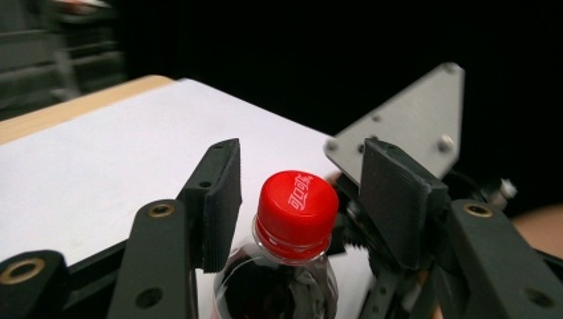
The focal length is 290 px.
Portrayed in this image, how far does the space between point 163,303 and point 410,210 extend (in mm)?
66

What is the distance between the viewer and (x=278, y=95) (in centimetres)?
100.5

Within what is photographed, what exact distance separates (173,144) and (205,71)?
84.0 cm

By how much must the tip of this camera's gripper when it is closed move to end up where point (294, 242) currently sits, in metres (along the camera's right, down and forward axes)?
(-0.006, 0.020, -0.020)

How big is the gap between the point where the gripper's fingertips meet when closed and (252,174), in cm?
31.0

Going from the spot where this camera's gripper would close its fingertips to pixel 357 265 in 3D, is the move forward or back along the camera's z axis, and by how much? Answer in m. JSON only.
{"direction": "forward", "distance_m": 0.209}

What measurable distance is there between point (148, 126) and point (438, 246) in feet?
1.566

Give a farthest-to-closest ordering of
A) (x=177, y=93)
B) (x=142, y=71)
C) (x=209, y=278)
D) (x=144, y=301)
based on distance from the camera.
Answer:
(x=142, y=71), (x=177, y=93), (x=209, y=278), (x=144, y=301)

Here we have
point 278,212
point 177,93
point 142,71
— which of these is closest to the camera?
point 278,212

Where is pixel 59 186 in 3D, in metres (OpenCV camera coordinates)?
(-0.268, 0.034, 0.345)

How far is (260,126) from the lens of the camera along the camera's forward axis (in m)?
0.526

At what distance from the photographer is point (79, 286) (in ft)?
0.210

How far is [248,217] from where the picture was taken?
1.163 ft

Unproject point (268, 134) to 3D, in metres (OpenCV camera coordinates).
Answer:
(-0.020, -0.042, 0.508)

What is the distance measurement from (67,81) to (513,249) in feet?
5.811

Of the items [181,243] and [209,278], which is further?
[209,278]

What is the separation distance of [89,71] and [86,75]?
0.059m

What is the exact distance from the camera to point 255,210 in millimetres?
364

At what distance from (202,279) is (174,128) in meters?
0.279

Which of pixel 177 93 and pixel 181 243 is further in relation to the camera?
pixel 177 93

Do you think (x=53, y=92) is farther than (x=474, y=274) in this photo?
Yes

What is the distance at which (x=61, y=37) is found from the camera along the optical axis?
4.244 ft

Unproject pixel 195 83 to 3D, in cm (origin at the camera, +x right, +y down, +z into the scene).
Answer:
(-18.4, -16.5, 62.5)

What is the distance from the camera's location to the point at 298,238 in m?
0.092

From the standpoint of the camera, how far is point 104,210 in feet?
1.074

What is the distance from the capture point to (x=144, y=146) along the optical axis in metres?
0.427

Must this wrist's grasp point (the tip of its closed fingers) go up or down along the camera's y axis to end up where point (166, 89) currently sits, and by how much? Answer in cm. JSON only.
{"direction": "up", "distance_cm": 14.7}
